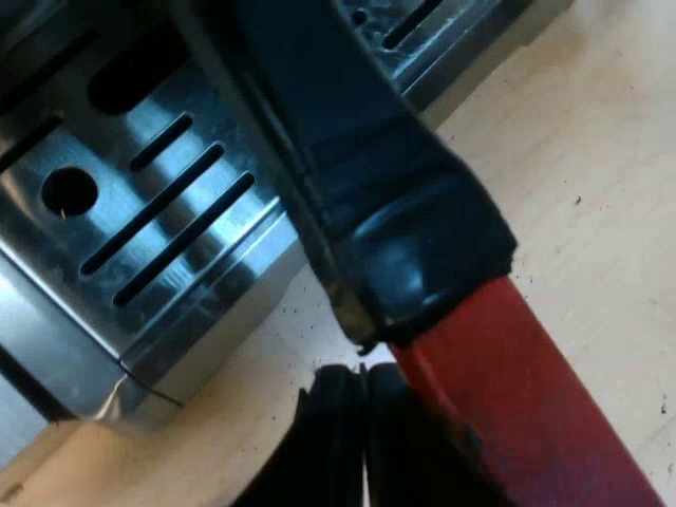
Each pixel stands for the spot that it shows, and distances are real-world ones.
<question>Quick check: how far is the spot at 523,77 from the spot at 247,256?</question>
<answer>0.181 m</answer>
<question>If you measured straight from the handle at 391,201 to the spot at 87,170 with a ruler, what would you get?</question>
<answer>0.163 m</answer>
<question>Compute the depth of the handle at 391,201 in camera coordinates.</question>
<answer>0.100 m</answer>
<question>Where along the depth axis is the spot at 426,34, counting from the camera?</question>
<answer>0.257 m</answer>
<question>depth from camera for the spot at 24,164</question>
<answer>0.225 m</answer>
